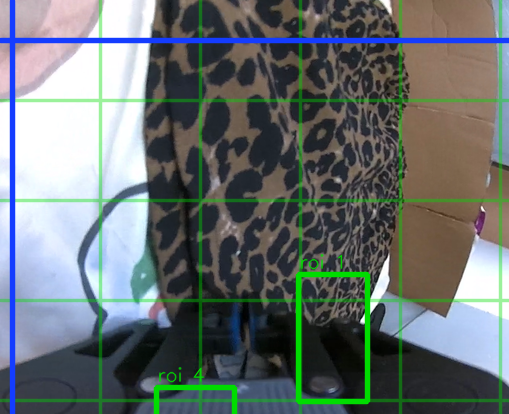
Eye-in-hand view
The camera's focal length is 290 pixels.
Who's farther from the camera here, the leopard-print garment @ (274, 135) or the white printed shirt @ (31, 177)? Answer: the leopard-print garment
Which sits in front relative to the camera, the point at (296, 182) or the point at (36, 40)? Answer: the point at (36, 40)
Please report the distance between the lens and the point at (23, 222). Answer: 7.5 centimetres
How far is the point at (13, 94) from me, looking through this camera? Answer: 6.3 centimetres
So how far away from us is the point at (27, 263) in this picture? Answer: 7.7 centimetres
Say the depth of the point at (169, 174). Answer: 12.3 centimetres
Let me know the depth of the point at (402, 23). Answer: 50.0 centimetres
